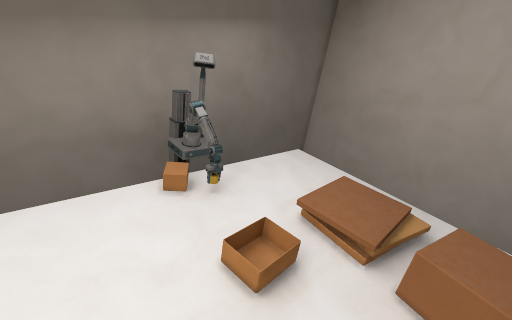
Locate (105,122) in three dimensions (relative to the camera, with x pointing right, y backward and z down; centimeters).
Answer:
(-125.0, -221.2, -31.1)

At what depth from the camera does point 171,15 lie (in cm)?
221.2

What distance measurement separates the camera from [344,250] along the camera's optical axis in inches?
57.44

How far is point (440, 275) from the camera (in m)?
1.066

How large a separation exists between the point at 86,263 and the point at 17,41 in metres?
1.526

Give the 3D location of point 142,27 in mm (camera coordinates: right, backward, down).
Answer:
(-898, -2109, -1049)

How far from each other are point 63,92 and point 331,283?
7.135ft

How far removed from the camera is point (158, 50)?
2256 millimetres

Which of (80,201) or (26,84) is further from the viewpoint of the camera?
(26,84)

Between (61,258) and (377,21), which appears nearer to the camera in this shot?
(61,258)

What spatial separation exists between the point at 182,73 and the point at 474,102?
280.1 cm

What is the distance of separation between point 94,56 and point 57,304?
1.711 meters

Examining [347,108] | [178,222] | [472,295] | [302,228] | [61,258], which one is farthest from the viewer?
[347,108]

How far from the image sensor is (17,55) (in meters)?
1.711

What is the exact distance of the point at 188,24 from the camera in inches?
91.76

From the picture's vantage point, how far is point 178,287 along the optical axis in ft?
3.628

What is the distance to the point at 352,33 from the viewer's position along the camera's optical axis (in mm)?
3341

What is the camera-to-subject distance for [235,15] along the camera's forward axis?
101.83 inches

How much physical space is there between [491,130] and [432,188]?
2.592 ft

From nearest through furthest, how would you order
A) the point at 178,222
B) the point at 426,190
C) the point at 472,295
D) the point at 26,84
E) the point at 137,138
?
the point at 472,295
the point at 178,222
the point at 26,84
the point at 137,138
the point at 426,190

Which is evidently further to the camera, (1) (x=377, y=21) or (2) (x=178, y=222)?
(1) (x=377, y=21)

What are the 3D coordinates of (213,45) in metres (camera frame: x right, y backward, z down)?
(-0.409, -2.563, -1.102)

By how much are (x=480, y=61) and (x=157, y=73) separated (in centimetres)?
296.3
